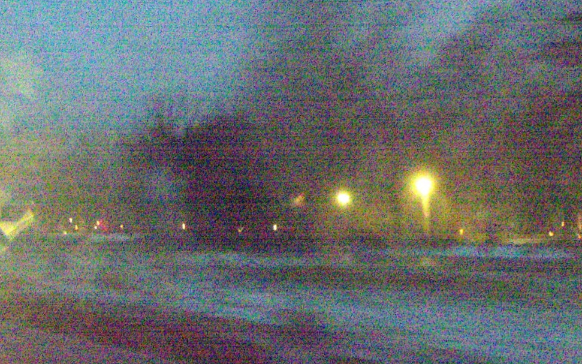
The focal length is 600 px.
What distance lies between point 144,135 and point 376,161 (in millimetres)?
28727

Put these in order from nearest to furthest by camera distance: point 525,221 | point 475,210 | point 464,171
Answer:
point 464,171 → point 475,210 → point 525,221

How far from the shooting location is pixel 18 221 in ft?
124

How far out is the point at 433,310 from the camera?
973 centimetres

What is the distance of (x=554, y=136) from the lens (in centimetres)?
3382

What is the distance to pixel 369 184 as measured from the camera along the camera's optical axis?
17.8 m

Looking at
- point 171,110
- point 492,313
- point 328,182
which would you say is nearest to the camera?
point 492,313

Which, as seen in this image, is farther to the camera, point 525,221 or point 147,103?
point 525,221

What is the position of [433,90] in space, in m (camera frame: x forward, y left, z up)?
(15.77, -3.48, 2.21)

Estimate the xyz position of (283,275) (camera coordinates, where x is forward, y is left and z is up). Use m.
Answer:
(15.18, 0.22, -2.29)

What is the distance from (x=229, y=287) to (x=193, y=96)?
38.3 m

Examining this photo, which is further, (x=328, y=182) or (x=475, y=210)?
(x=475, y=210)

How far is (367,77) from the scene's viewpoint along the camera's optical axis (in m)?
13.3

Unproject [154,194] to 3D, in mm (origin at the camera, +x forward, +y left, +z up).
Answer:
(47948, 11152, -996)

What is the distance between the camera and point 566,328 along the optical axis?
835 centimetres

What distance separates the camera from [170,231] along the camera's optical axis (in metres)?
51.0

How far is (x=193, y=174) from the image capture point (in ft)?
131

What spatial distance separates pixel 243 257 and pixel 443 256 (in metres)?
9.99

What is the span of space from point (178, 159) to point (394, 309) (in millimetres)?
30737

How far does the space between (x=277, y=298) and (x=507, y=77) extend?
2941 centimetres

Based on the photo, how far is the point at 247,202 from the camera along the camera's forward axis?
4012 centimetres

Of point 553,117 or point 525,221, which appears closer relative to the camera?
point 553,117

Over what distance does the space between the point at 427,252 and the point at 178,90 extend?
85.5ft
